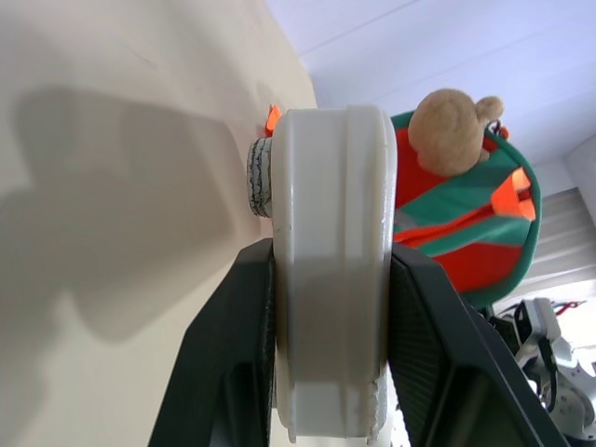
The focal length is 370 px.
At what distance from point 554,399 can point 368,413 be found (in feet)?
1.045

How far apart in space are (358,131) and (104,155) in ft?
0.306

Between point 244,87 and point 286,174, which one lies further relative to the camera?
point 244,87

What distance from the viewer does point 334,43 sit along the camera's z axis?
633 millimetres

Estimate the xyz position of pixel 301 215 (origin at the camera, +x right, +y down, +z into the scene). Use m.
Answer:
(0.001, -0.002, 0.080)

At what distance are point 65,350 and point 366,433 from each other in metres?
0.082

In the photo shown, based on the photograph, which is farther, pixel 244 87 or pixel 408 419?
pixel 244 87

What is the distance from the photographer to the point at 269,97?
0.343 m

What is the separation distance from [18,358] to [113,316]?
0.094 ft

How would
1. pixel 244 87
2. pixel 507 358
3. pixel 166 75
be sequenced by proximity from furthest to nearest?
pixel 244 87
pixel 166 75
pixel 507 358

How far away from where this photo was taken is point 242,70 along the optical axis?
0.291 metres

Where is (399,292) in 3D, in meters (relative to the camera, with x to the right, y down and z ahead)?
(0.021, 0.014, 0.077)

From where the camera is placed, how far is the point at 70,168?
0.113 metres

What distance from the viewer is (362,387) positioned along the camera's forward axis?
8.6cm

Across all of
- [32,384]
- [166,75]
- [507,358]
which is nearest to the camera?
[507,358]

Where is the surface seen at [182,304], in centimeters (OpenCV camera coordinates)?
(-4.5, 3.1, 14.4)

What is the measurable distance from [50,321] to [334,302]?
76 mm

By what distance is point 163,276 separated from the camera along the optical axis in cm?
13.8

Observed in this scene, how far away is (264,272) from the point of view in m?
0.075

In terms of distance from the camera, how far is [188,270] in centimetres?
15.4

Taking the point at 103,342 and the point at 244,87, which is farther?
the point at 244,87

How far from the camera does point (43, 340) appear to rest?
9.3 cm
